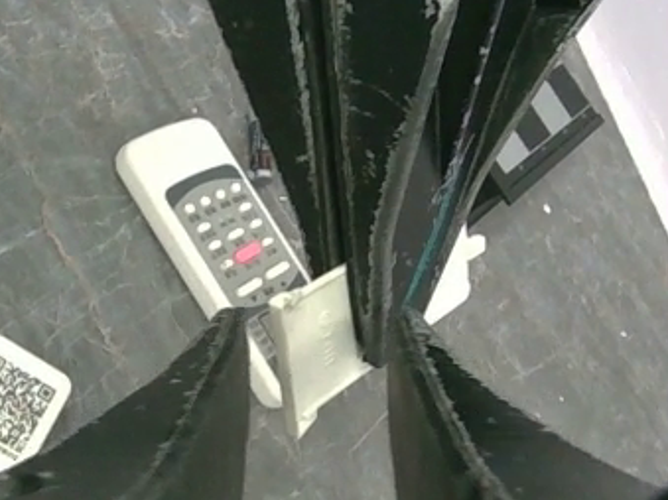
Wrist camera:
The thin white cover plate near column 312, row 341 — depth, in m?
around 0.155 m
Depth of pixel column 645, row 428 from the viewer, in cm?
around 54.6 cm
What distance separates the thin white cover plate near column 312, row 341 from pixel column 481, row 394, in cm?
around 5.6 cm
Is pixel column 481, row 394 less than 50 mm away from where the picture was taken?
no
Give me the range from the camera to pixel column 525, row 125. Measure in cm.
around 52.6 cm
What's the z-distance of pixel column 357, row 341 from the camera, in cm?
around 16.5 cm
